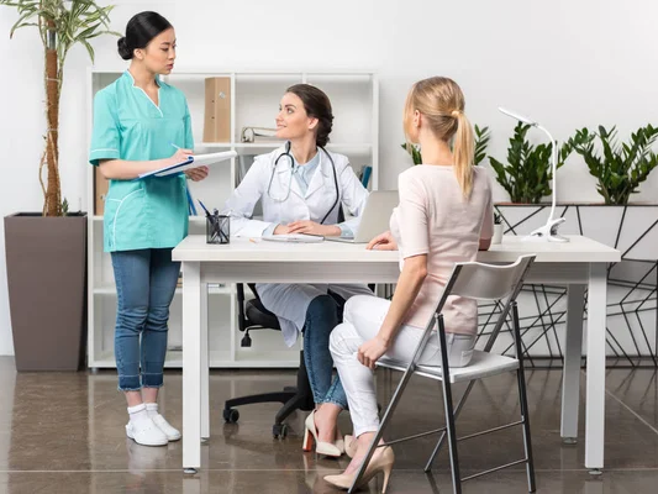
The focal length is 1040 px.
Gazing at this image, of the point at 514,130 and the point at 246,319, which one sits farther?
the point at 514,130

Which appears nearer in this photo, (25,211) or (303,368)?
(303,368)

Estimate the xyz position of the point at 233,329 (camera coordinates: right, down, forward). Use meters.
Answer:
(-0.51, 0.44, 5.55)

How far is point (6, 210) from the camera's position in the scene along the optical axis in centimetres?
578

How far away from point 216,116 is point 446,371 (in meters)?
2.64

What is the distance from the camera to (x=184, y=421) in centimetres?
364

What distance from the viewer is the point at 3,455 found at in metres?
3.93

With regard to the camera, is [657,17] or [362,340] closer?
[362,340]

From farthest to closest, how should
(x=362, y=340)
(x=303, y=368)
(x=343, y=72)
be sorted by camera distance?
(x=343, y=72) → (x=303, y=368) → (x=362, y=340)

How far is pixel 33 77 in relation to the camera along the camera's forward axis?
571cm

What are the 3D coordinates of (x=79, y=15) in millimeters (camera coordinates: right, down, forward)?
(-1294, -1201, 5374)

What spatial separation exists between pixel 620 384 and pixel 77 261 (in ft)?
9.37

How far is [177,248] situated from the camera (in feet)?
11.7

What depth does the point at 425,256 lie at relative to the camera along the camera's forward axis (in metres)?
3.21

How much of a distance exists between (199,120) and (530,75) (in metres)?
1.87

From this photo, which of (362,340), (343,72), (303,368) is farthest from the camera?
(343,72)

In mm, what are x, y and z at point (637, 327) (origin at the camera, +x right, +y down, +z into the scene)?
(1756, 460, 5892)

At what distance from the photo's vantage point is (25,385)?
16.8 ft

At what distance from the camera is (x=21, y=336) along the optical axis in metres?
5.46

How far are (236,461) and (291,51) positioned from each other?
2650 millimetres

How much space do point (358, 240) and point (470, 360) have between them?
607mm

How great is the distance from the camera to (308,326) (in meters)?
4.00

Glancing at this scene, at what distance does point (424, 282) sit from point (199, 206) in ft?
8.96
